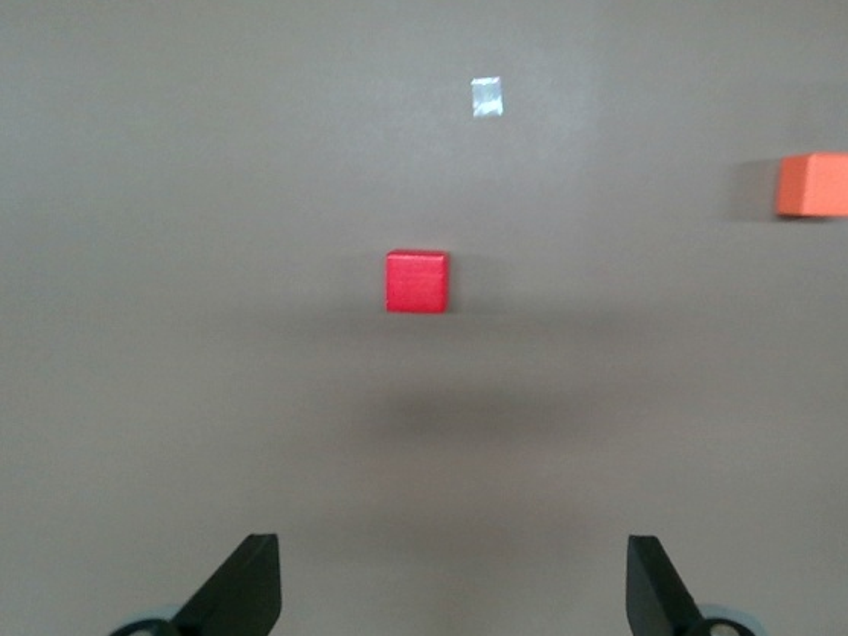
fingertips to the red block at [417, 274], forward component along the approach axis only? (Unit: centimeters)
32.9
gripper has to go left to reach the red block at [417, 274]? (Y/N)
Y.
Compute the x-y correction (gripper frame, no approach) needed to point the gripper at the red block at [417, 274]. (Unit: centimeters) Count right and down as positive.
(-5.1, -7.6)
